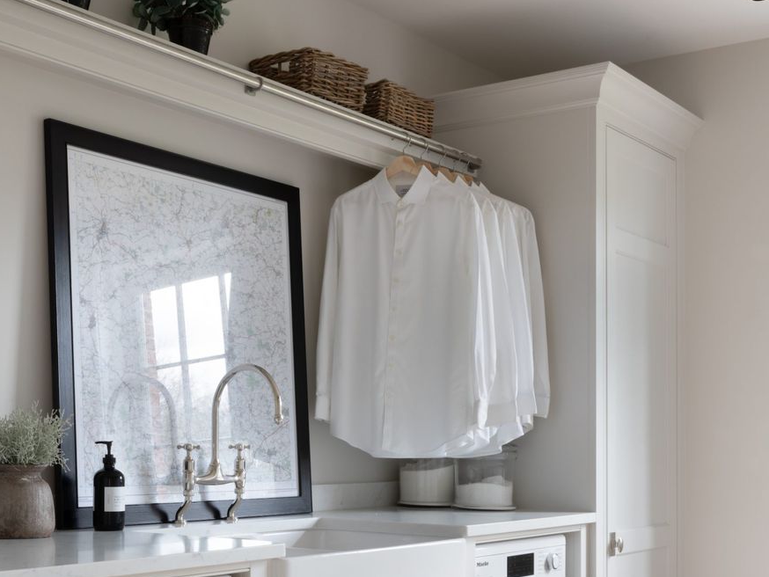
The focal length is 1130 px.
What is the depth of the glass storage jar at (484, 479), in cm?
370.1
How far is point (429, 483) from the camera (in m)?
3.79
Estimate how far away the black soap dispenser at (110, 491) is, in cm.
262.7
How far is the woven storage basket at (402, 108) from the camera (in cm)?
353.5
